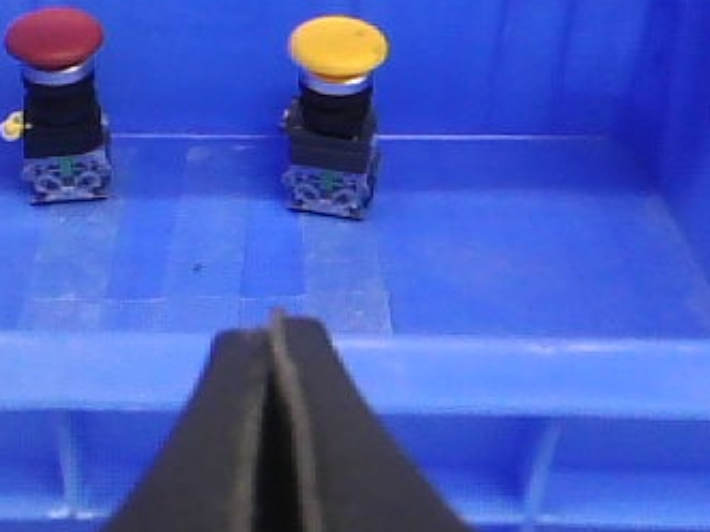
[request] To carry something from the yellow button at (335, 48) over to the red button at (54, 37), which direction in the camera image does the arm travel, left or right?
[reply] left
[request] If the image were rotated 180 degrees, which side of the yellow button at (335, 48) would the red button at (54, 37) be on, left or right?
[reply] right
